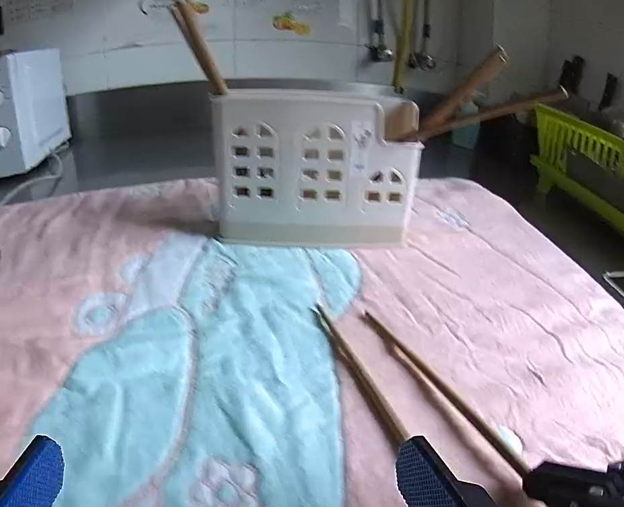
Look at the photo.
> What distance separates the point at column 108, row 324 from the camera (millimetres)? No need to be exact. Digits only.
277
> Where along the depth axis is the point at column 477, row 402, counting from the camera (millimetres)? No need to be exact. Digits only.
245
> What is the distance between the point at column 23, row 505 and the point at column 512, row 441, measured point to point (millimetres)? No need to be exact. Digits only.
255
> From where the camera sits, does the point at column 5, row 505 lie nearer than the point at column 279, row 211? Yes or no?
Yes
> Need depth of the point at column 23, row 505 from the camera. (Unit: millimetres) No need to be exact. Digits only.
64
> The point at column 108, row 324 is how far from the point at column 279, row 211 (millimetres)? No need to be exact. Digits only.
189
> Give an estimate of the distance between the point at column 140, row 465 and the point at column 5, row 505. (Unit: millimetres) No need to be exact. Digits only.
139
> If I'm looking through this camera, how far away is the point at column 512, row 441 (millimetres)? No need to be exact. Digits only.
219
